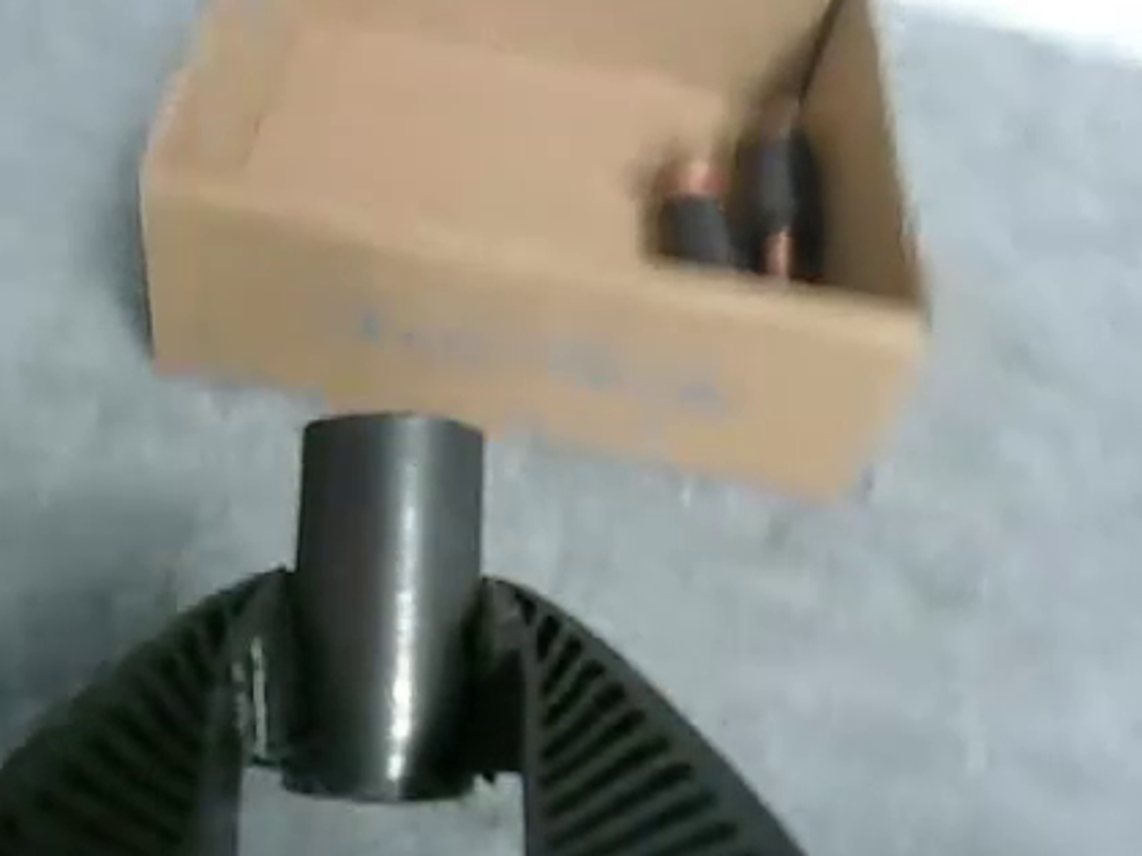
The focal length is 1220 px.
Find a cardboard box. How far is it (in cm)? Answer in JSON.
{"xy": [437, 77], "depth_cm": 35.4}
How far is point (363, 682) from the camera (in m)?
0.111
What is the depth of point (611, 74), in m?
0.363
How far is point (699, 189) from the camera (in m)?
0.308
